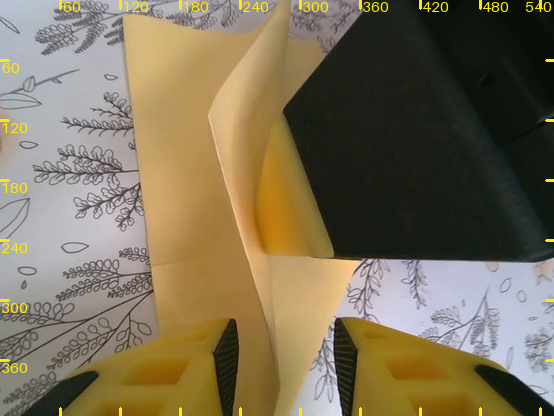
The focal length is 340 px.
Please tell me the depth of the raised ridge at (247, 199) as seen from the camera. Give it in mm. 104 mm
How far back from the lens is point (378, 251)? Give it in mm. 63 mm
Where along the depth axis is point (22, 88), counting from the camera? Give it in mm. 112 mm
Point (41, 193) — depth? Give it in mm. 104 mm
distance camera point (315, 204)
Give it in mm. 71 mm
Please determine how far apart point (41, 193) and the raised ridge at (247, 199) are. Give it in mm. 64 mm
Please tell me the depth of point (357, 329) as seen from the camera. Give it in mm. 80 mm
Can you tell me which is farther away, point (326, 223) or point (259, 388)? Point (259, 388)
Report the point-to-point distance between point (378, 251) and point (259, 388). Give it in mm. 74 mm
